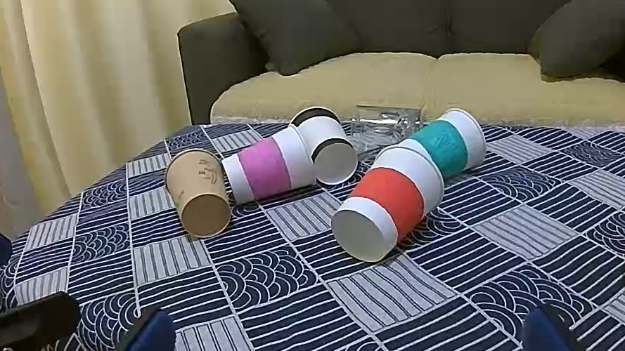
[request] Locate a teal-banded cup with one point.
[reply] (449, 142)
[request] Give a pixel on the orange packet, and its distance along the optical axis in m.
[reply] not found
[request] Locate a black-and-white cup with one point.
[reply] (330, 142)
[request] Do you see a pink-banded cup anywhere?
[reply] yes
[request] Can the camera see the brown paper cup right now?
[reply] yes
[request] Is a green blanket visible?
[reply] no
